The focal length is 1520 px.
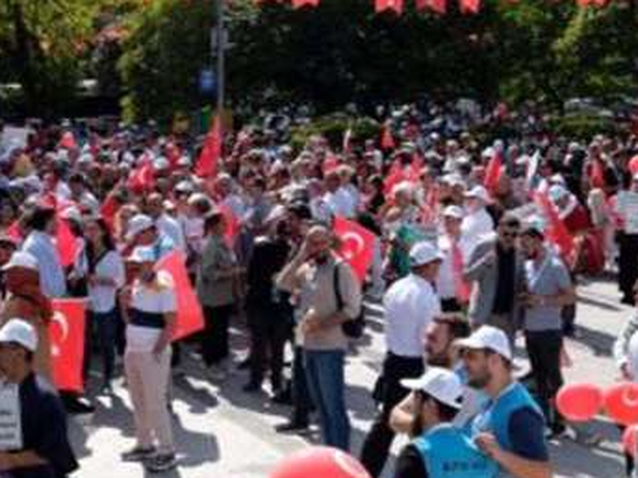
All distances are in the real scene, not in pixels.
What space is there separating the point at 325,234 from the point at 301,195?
4.22 meters

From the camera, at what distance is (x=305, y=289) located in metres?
11.0

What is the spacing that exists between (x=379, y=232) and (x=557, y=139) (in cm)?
1721

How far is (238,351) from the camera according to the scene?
15629 mm

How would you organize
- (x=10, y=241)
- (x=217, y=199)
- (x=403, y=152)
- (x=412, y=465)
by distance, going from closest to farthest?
(x=412, y=465) < (x=10, y=241) < (x=217, y=199) < (x=403, y=152)

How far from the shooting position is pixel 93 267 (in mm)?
13660

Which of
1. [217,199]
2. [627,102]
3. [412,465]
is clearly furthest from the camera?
[627,102]

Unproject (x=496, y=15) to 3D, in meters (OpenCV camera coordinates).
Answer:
(4.60, -5.81, 39.44)

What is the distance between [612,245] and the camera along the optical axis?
2023cm

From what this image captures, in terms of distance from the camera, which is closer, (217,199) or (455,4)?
(217,199)

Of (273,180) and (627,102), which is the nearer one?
(273,180)

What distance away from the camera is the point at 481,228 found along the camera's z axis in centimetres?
1424

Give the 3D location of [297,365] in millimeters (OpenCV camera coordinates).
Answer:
(-171, 1011, 12109)

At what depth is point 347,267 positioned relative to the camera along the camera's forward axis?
10983 millimetres

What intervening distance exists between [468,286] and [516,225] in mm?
1152

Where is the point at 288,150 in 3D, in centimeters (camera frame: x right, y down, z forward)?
(-56, -161, 2767)

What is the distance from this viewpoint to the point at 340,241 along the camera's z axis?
12.6 metres

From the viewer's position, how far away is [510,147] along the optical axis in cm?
2949

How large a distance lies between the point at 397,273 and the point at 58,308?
6.22 m

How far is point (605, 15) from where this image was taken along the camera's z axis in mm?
28019

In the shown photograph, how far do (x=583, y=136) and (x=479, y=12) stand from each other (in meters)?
4.38

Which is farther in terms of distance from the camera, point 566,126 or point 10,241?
point 566,126

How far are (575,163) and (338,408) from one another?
13072 mm
